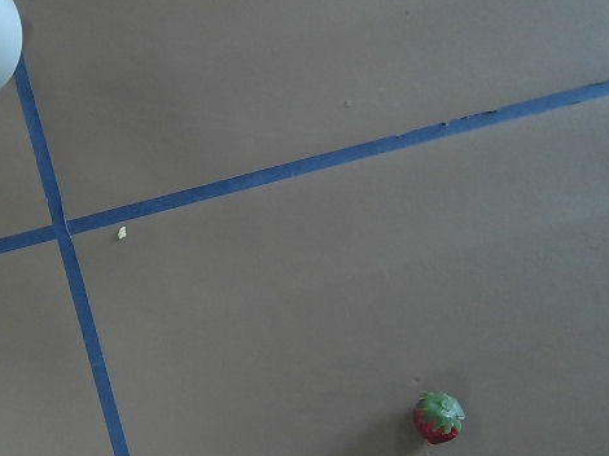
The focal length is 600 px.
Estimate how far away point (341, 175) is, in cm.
40.3
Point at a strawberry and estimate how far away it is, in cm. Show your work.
Location: (437, 412)
Opposite edges: (426, 440), (448, 396)
Size in pixels = sqrt((448 - 426)**2 + (440 - 396)**2) = 49 px
Physical size ~ 3.2 cm
Depth = focal length * physical size / size in pixels = 600 * 3.2 / 49 = 39.2 cm
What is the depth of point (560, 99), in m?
0.401
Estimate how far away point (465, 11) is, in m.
0.398
